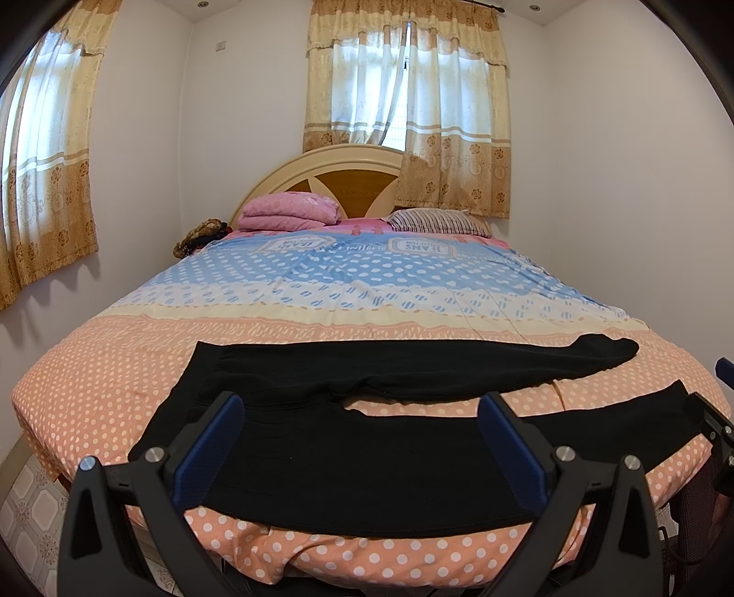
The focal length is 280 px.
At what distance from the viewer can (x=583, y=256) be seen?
4.996 feet

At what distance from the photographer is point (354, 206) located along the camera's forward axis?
185.2cm

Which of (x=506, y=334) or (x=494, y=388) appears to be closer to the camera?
(x=494, y=388)

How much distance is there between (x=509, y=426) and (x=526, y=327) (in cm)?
55.3

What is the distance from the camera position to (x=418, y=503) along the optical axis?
215 millimetres

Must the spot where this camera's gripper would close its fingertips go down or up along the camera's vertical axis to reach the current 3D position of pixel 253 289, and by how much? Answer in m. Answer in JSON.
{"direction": "up", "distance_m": 0.099}

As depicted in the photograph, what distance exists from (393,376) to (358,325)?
8.07 inches

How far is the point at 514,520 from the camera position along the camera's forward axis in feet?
0.61

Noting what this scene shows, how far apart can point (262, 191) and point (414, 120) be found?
1.19 meters

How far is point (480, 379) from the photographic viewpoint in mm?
354

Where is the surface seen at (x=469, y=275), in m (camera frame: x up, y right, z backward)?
(0.121, 0.353, -0.841)

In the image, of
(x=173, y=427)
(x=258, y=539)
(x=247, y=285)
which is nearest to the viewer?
(x=258, y=539)

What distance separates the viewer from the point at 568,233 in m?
1.68

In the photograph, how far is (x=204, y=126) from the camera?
1610mm

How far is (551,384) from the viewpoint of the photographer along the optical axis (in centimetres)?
34.2

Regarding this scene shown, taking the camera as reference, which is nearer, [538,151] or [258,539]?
[258,539]

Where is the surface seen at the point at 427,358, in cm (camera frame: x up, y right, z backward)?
(-7.0, 10.7, -42.8)

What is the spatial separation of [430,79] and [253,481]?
222.3 cm

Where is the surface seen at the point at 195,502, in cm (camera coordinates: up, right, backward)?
(-5.6, -4.9, -5.9)

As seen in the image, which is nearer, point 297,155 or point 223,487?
point 223,487

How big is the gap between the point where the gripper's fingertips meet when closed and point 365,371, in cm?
26.4

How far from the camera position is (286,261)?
931mm

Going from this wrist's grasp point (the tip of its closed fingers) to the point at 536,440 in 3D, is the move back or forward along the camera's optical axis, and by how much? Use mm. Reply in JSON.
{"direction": "back", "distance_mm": 60}

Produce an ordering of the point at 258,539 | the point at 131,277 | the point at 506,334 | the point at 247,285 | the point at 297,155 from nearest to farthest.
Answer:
the point at 258,539 < the point at 506,334 < the point at 247,285 < the point at 131,277 < the point at 297,155

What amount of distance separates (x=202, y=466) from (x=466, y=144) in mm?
2119

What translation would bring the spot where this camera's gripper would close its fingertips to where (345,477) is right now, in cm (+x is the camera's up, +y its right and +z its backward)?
(-12.7, -1.3, -11.3)

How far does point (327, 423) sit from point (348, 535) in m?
0.14
